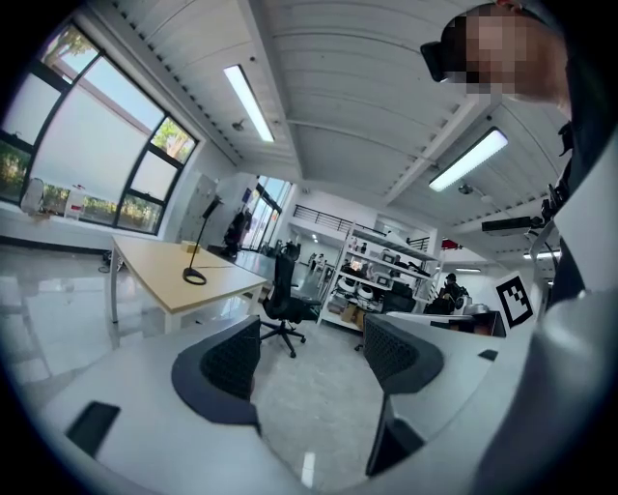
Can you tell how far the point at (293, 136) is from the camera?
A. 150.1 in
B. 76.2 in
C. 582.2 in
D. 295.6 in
B. 76.2 in

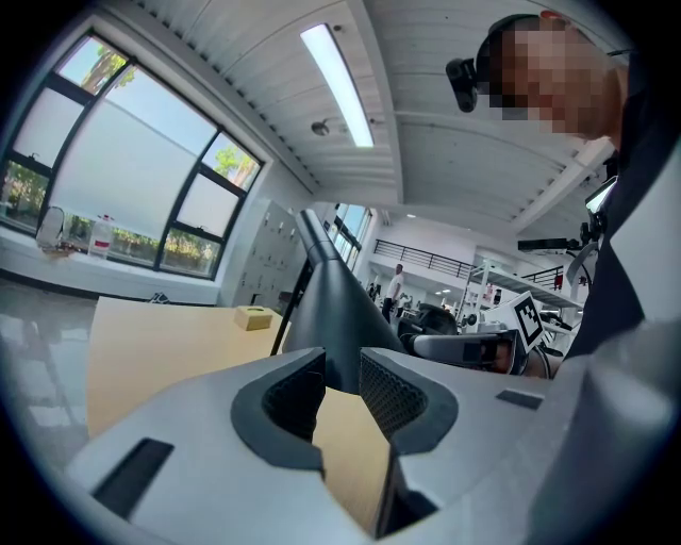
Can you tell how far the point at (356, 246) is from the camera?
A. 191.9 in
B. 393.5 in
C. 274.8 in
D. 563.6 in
A. 191.9 in

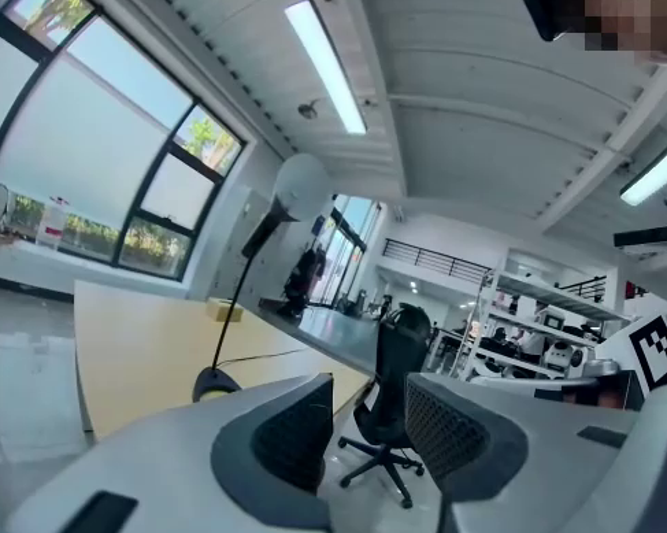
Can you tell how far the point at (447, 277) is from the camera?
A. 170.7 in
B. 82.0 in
A. 170.7 in

